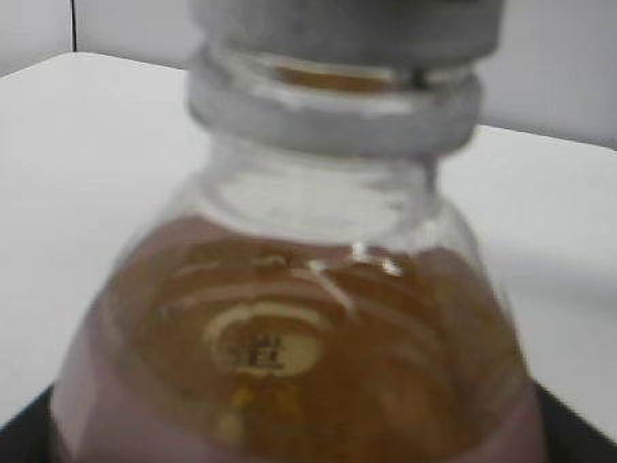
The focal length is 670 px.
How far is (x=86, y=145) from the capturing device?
1.695 ft

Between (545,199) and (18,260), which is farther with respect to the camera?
(545,199)

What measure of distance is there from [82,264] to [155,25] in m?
0.41

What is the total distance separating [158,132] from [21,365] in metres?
0.29

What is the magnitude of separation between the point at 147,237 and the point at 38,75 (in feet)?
1.13

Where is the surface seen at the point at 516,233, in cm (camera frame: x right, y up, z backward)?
(13.9, -0.1, -45.9)

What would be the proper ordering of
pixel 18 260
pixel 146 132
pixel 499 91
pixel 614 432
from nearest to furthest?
pixel 614 432 < pixel 18 260 < pixel 146 132 < pixel 499 91

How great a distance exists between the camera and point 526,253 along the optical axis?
17.20 inches

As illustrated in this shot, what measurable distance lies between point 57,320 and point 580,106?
49.8 centimetres

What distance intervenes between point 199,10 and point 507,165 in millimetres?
337

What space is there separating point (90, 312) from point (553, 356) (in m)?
0.23

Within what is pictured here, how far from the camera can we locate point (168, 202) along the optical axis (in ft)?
1.45

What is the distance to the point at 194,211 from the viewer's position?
1.395 ft

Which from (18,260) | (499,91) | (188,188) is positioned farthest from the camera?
(499,91)

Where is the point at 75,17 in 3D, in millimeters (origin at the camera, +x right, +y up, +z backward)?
(-259, 239, -726)

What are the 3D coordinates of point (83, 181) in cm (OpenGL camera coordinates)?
(-15.8, 3.5, -46.3)

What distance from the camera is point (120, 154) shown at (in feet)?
1.67

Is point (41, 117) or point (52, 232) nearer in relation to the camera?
point (52, 232)

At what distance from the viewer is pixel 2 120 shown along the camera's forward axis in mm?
540

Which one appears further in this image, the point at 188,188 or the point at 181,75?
the point at 181,75

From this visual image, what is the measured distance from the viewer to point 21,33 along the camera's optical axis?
67.3cm

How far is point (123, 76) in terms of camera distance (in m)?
0.67

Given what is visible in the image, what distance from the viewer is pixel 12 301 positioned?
341 millimetres
